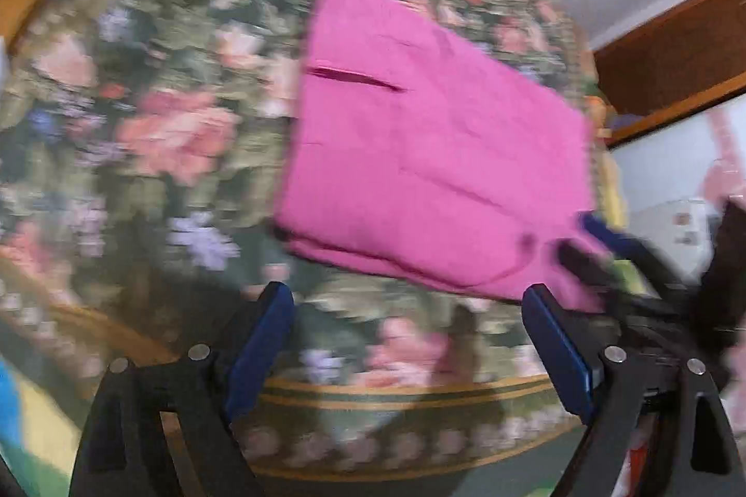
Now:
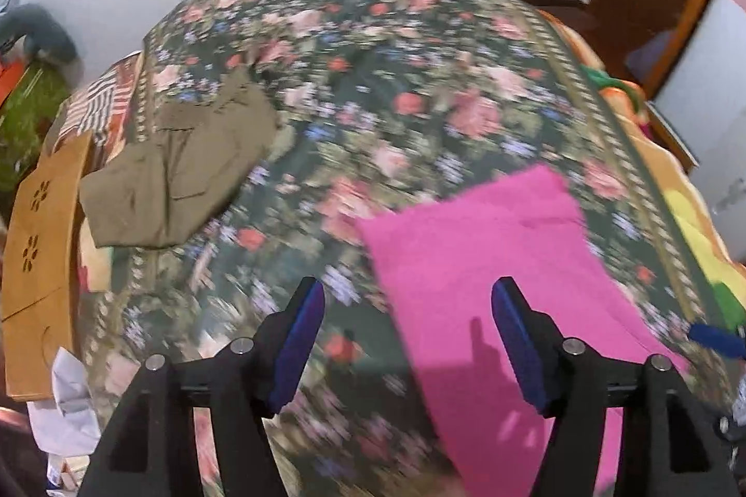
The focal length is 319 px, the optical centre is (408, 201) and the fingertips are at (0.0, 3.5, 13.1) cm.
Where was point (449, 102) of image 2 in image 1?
[502, 15]
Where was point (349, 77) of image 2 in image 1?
out of view
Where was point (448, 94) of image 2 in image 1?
[502, 11]
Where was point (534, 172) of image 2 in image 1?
[556, 100]
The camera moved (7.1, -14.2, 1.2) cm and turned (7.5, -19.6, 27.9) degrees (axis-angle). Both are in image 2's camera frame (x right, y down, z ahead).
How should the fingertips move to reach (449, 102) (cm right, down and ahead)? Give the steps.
Match in image 1: (502, 15)
Lens distortion: too large to triangulate
Estimated depth ≈ 31.0 cm
Right of the camera ≈ 4.2 cm
Down from the camera ≈ -10.1 cm
Offset = (right, down, depth) − fingertips = (4.2, -10.1, 31.0) − (0.0, 3.5, 13.1) = (4.2, -13.6, 17.9) cm
Between the fingers? no
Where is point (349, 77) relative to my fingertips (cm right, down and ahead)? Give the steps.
Match in image 1: out of view, so can't triangulate
Estimated depth ≈ 31.2 cm
Right of the camera ≈ -6.2 cm
Down from the camera ≈ -13.1 cm
Offset = (right, down, depth) − fingertips = (-6.2, -13.1, 31.2) − (0.0, 3.5, 13.1) = (-6.2, -16.6, 18.1) cm
Between the fingers? no
